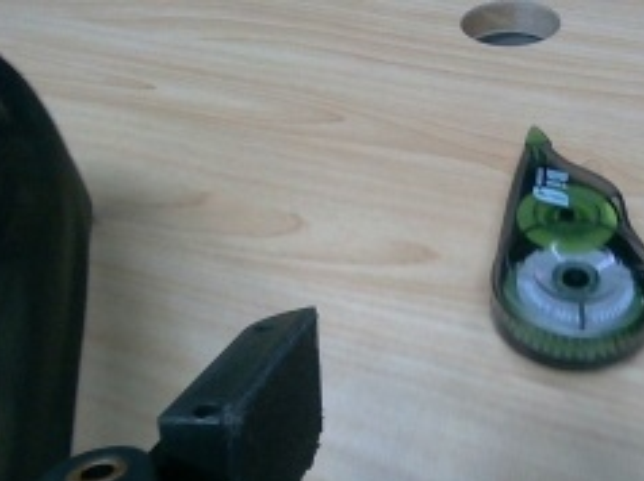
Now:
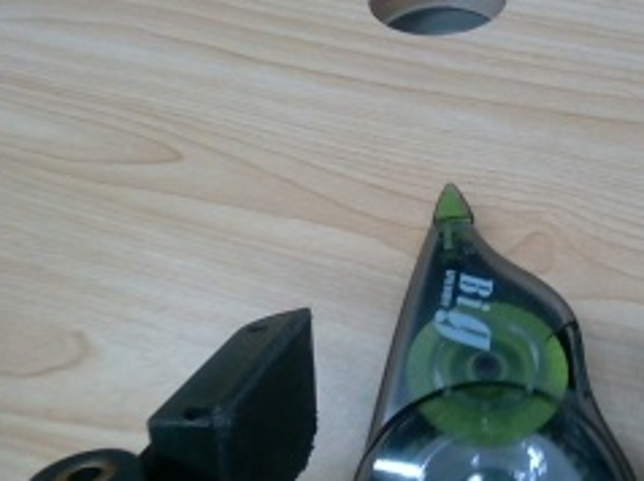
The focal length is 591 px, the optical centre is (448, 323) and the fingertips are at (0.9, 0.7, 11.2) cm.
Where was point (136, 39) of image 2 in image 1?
[297, 49]
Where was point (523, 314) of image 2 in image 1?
[587, 190]
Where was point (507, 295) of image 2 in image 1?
[577, 180]
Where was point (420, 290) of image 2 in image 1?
[521, 180]
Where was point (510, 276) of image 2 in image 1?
[577, 172]
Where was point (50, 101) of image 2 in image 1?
[244, 87]
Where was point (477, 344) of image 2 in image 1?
[560, 203]
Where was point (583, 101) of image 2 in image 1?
[618, 85]
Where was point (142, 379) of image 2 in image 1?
[340, 238]
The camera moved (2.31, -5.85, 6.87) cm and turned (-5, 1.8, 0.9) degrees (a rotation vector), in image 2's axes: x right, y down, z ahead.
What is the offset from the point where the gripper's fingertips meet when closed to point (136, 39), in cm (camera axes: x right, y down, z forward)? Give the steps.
Same point in image 1: (297, 49)
Lens distortion: small
Corrected for the turn = (297, 49) rotated by (5, -1.8, -0.9) degrees = (265, -17)
Shift in x = 265 − 136 = 129 px
Pixels from centre = 265 − 448 = -183 px
Depth = (focal length × move right − pixels from centre × move ahead) ÷ shift = (591 × 2.31 − (-183) × 6.87) ÷ 129 = (1365.21 − (-1257.21)) ÷ 129 = 2622.42 ÷ 129 = 20.3 cm
Right of the camera ≈ -10.8 cm
Down from the camera ≈ -10.0 cm
Offset = (right, down, depth) − fingertips = (-10.8, -10.0, 20.3) − (0.9, 0.7, 11.2) = (-11.7, -10.7, 9.1) cm
Between the fingers? no
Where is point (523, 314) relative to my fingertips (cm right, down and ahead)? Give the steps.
Same point in image 1: (587, 190)
Lens distortion: small
Corrected for the turn = (587, 190) rotated by (5, -1.8, -0.9) degrees = (568, 134)
Shift in y = 134 − 314 = -180 px
Pixels from centre = 134 − 323 = -189 px
Depth = (focal length × move down − pixels from centre × move ahead) ÷ shift = (591 × (-5.85) − (-189) × 6.87) ÷ (-180) = (-3457.35 − (-1298.43)) ÷ (-180) = -2158.92 ÷ (-180) = 12.0 cm
Right of the camera = (x − centre x) × depth ÷ focal length = (523 − 448) × 12.0 ÷ 591 = 1.5 cm
Down from the camera = (y − centre y) × depth ÷ focal length = (314 − 323) × 12.0 ÷ 591 = -0.2 cm
Offset = (right, down, depth) − fingertips = (1.5, -0.2, 12.0) − (0.9, 0.7, 11.2) = (0.6, -0.9, 0.8) cm
Between the fingers? maybe
